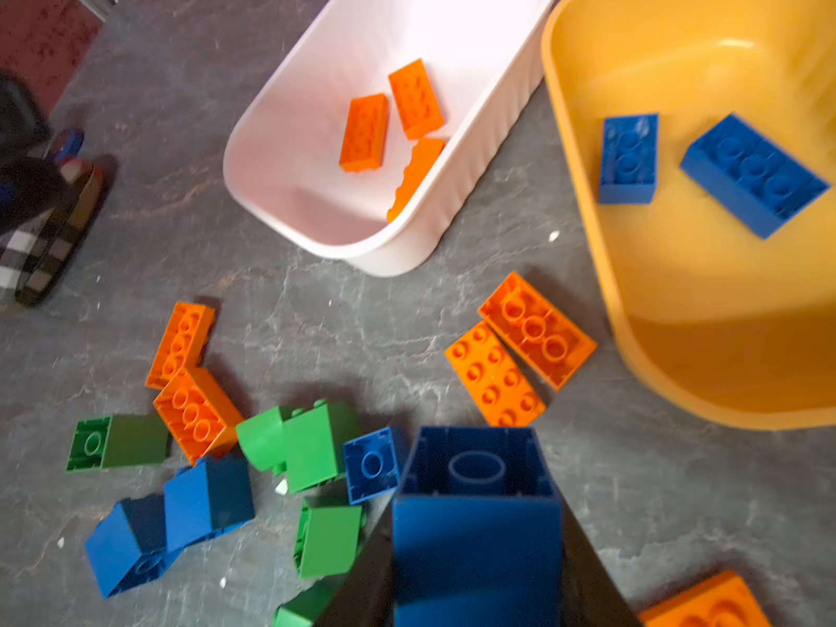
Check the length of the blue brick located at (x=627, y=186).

Best guess, 5.2 cm.

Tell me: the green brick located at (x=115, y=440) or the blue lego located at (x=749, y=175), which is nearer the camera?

Closer: the blue lego

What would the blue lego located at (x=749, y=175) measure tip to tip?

Best guess, 6.3 cm.

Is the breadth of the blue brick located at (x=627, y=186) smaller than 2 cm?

no

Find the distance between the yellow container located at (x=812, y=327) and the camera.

Looks like 18.6 cm.

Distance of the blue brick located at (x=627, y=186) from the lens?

Roughly 20.9 cm from the viewpoint.

